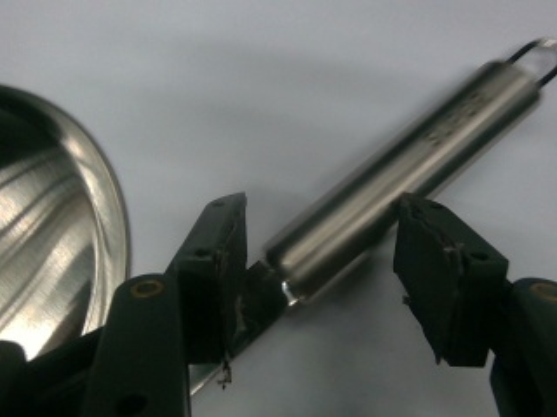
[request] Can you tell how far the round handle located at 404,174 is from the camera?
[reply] 114 mm
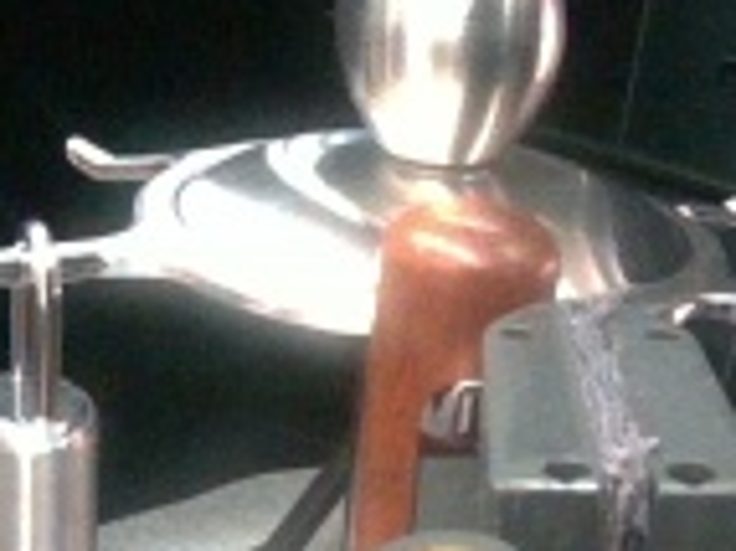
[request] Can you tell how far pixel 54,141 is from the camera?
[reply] 1445 mm
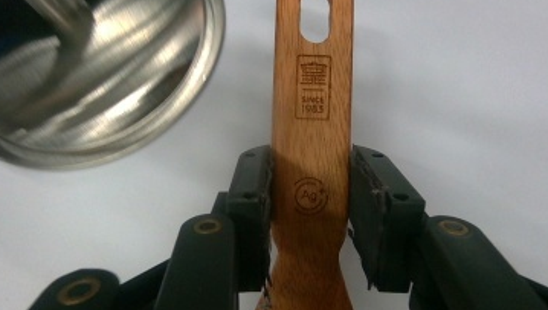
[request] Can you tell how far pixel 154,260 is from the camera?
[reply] 146 mm
